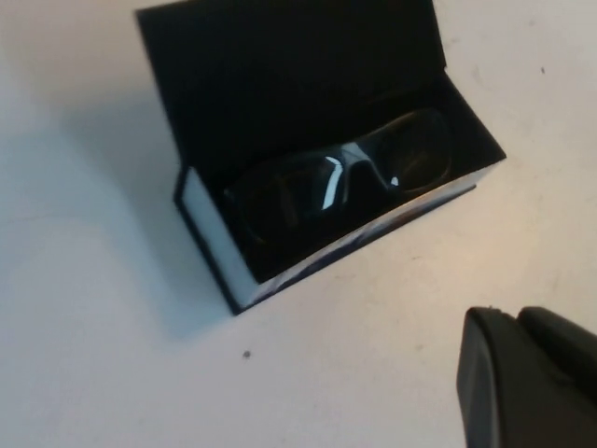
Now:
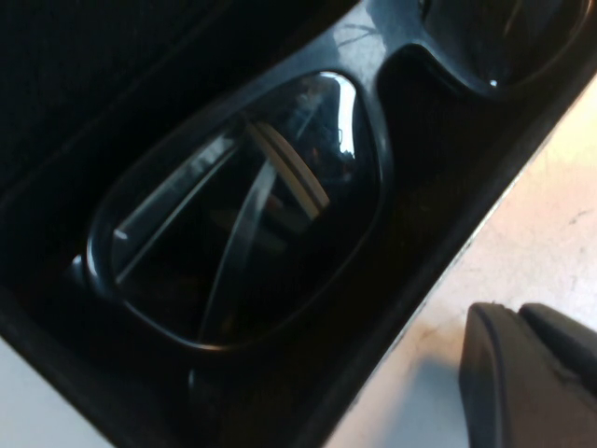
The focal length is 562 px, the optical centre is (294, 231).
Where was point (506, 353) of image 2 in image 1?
on the gripper
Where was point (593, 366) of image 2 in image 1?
on the gripper
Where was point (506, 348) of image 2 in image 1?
on the gripper
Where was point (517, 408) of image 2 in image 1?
on the gripper
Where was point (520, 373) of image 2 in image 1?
on the gripper
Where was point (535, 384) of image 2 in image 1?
on the gripper
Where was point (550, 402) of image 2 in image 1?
on the gripper
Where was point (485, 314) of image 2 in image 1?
on the gripper
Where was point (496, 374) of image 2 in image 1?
on the gripper
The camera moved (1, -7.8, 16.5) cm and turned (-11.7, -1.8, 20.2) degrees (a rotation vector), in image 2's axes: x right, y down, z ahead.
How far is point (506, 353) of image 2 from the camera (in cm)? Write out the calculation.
Match in image 1: it moves with the camera, so can't triangulate
Depth ≈ 9.1 cm
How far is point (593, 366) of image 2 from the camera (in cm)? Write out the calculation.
Match in image 1: it moves with the camera, so can't triangulate
Depth ≈ 8.6 cm
